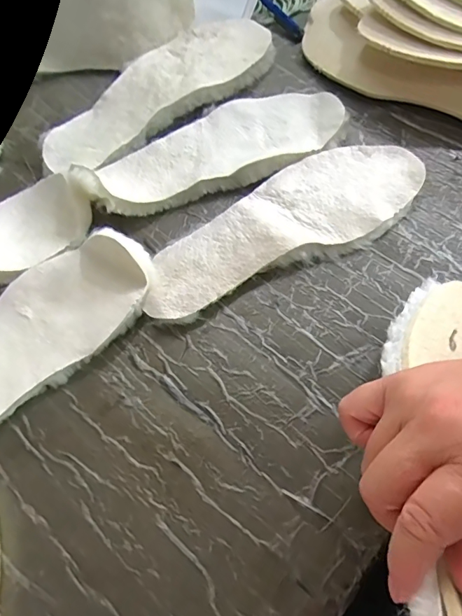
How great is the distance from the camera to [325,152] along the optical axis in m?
0.40

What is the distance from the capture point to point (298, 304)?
0.36 metres

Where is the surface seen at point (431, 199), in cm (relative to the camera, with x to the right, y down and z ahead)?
(18.2, -9.8, 39.3)

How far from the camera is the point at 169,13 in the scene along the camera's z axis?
0.46 meters

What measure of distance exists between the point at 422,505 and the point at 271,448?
0.15 metres

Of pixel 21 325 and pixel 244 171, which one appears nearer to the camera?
pixel 21 325

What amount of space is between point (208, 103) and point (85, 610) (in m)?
0.44

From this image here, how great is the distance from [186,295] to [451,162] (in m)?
0.28

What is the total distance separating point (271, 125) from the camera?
42.5 cm

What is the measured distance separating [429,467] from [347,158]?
0.30 m

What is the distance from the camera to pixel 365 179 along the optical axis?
15.19 inches

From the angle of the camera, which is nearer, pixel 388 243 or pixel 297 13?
pixel 388 243

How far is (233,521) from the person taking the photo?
0.992 ft

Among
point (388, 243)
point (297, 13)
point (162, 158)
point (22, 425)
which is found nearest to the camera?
point (22, 425)

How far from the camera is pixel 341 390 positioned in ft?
1.09

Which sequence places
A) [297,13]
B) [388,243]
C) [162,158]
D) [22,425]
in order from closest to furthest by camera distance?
[22,425]
[388,243]
[162,158]
[297,13]

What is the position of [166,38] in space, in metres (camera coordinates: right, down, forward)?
(-0.070, -0.294, 0.470)

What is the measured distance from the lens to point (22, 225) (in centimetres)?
39.3

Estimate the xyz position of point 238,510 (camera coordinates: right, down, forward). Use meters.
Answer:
(0.005, 0.143, 0.305)

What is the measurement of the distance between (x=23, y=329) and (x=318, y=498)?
0.26 metres

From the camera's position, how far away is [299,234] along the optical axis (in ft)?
1.22

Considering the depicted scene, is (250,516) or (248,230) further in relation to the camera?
(248,230)

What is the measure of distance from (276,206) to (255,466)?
218 mm
